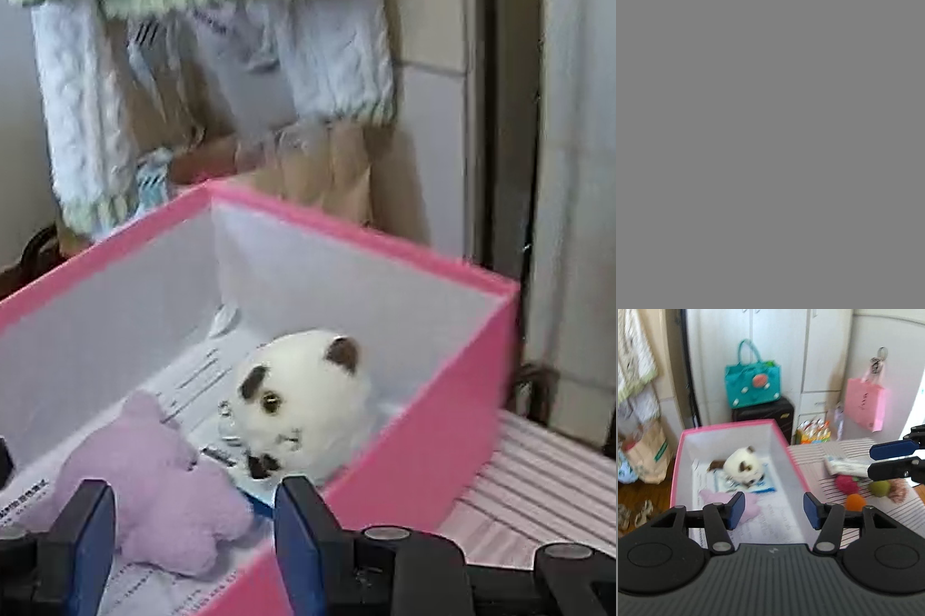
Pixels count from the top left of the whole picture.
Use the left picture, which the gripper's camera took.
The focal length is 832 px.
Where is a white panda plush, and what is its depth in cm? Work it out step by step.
Pixel: (306, 406)
Edges: (231, 423), (372, 394)
Span in pixels = sqrt((372 - 231)**2 + (423 - 394)**2) = 144 px
True span ~ 6.6 cm
Depth = focal length * true span / span in pixels = 832 * 6.6 / 144 = 38.1 cm
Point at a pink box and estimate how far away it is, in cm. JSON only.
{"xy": [434, 434], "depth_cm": 33.1}
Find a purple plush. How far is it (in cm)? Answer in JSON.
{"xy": [156, 489], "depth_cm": 37.6}
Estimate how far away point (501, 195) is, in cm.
121.3
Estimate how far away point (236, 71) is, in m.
1.501
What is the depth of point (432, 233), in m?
1.373
